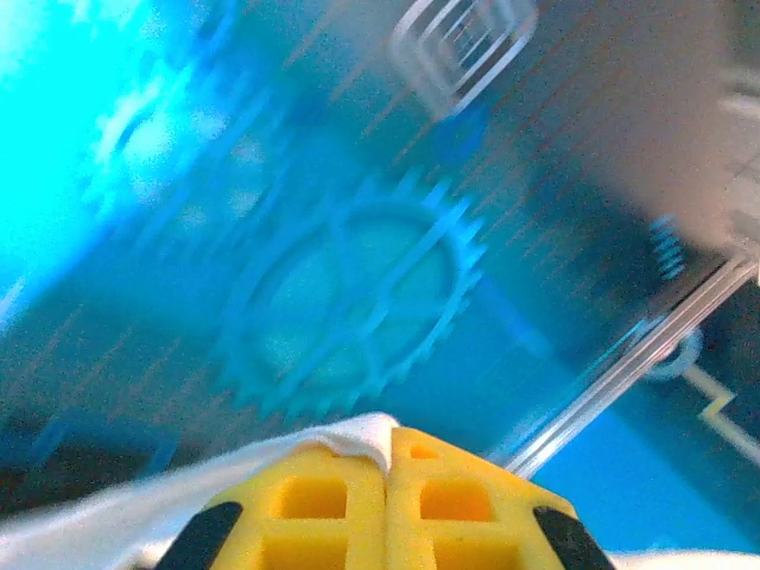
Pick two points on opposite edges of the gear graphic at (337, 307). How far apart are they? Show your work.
True size ≈ 28.0 cm
Endpoints: (235, 396), (463, 200)
Apparent size = √((463 − 235)² + (396 − 200)²) = 301 px
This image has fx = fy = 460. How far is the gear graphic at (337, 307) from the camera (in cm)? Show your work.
Depth = focal length × true size / apparent size = 460 × 28.0 / 301 = 42.8 cm
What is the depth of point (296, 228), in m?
0.357
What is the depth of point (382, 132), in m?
0.342
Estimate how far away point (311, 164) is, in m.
0.330
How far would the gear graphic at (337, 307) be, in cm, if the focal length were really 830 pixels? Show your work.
Depth = focal length × true size / apparent size = 830 × 28.0 / 301 = 77.2 cm
